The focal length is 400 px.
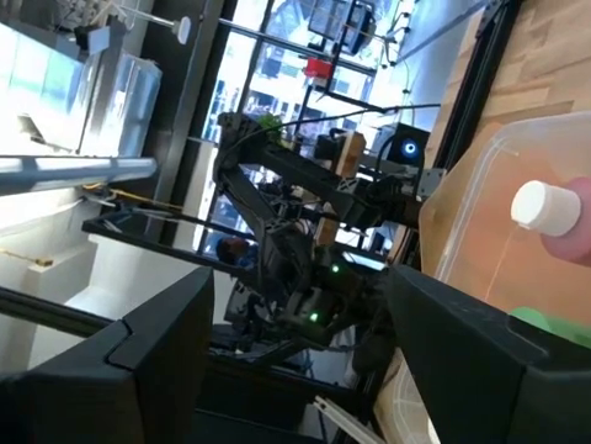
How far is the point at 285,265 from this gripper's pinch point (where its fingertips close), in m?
0.471

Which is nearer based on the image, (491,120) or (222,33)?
(491,120)

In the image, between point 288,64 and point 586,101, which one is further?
point 288,64

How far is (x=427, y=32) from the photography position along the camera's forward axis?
4.009 meters

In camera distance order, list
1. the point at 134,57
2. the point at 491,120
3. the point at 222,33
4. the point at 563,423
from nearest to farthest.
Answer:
1. the point at 563,423
2. the point at 491,120
3. the point at 134,57
4. the point at 222,33

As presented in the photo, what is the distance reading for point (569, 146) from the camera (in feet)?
0.833

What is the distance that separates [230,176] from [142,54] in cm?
464.6

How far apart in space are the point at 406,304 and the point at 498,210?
27.0 cm

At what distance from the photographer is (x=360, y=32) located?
15.556 feet

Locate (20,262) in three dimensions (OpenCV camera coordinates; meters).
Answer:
(-2.450, 0.357, 3.402)

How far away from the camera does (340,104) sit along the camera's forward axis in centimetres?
453.9

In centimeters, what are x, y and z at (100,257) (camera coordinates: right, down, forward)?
(-216.4, 38.8, 430.7)

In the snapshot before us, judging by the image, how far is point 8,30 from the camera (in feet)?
8.761

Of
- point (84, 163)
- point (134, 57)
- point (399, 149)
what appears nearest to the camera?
point (399, 149)

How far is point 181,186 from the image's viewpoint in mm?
4727

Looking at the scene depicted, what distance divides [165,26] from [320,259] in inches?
185.94

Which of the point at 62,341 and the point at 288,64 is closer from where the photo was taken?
the point at 62,341

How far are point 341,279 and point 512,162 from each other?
315mm

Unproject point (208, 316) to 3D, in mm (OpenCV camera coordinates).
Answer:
(-21, 22, 94)

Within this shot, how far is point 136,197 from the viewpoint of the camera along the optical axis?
456.0 centimetres

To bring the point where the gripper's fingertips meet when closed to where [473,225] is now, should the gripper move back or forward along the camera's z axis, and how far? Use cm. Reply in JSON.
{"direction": "forward", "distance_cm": 22.0}

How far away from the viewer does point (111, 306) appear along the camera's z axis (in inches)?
169.09

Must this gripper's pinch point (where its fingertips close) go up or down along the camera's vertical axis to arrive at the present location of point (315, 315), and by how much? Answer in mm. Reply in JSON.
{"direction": "down", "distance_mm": 107}

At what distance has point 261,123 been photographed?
2.301 feet

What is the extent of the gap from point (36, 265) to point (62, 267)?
380 mm

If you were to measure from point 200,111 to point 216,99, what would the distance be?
0.236m

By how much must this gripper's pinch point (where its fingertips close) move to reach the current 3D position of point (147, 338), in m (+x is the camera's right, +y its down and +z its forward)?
(-0.028, 0.002, -0.045)
